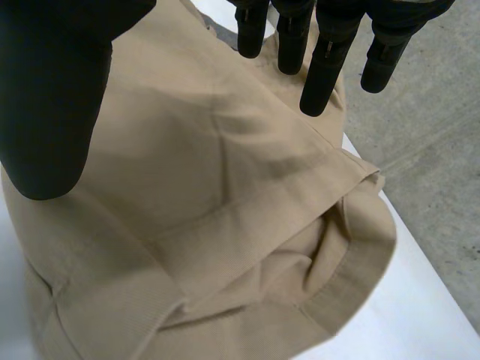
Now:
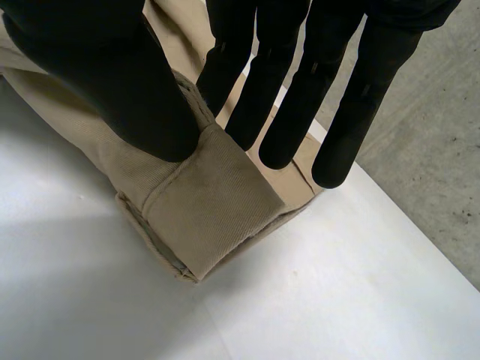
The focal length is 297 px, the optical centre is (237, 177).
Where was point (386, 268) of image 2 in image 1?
[388, 295]
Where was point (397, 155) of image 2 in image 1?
[417, 179]
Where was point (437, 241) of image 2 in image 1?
[441, 271]
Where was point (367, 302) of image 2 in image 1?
[365, 330]
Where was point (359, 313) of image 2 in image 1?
[357, 340]
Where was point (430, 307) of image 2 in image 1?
[424, 340]
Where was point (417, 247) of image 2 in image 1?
[420, 276]
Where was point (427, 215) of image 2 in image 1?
[436, 244]
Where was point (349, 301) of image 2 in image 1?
[349, 327]
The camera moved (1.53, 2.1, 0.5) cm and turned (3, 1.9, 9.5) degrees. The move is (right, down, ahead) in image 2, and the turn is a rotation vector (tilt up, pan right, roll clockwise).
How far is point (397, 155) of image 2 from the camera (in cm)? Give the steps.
Same point in image 1: (417, 179)
Lens distortion: small
Corrected for the turn = (417, 179) rotated by (-3, -1.9, -9.5) degrees = (403, 166)
Shift in y = 166 - 155 = 11 px
Pixels from centre = 166 - 177 = -11 px
Depth = (focal length · move down - pixels from centre · move ahead) / shift = (297 · 2.1 - (-11) · 0.5) / 11 = (623.7 - (-5.5)) / 11 = 629.2 / 11 = 57.2 cm
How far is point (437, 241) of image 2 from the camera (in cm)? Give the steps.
Same point in image 1: (441, 271)
Lens distortion: small
Corrected for the turn = (441, 271) rotated by (-3, -1.9, -9.5) degrees = (443, 252)
Shift in y = 252 - 241 = 11 px
Pixels from centre = 252 - 177 = 75 px
Depth = (focal length · move down - pixels from centre · move ahead) / shift = (297 · 2.1 - 75 · 0.5) / 11 = (623.7 - 37.5) / 11 = 586.2 / 11 = 53.3 cm
